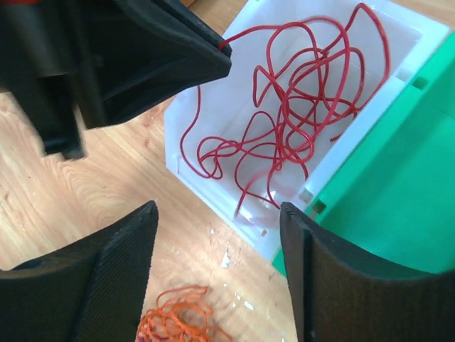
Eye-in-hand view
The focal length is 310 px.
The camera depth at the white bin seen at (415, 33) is 0.175m.
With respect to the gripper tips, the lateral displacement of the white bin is 0.112m right.
